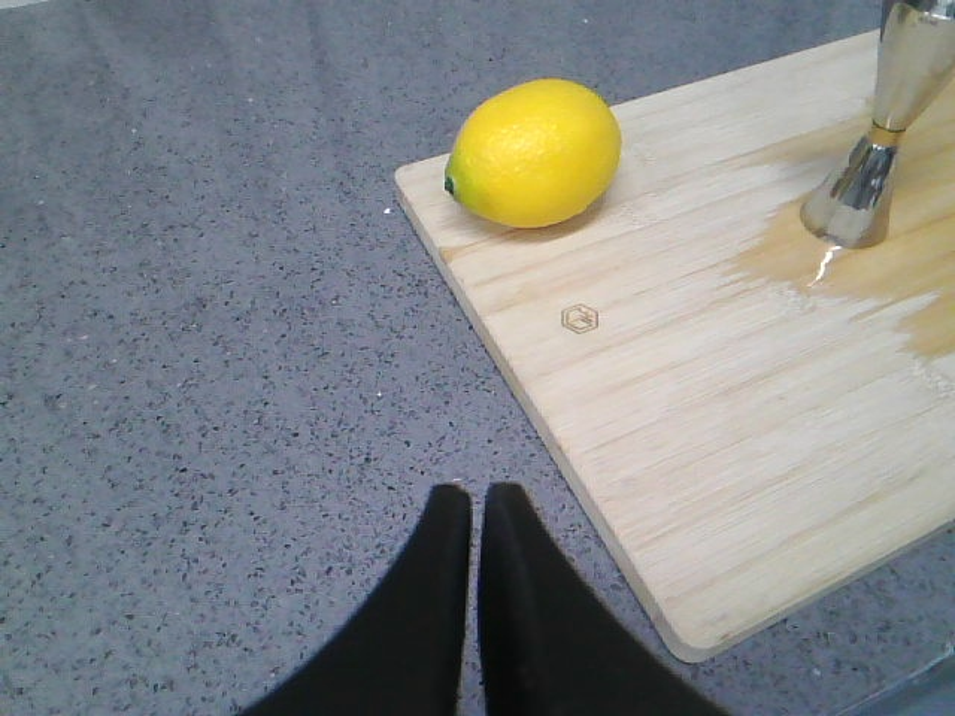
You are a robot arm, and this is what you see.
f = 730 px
Query: To pick up the yellow lemon near [536, 154], how wide is it across?
Result: 0.073 meters
Query: What is the depth value of the steel hourglass jigger near [881, 134]?
Result: 0.328 meters
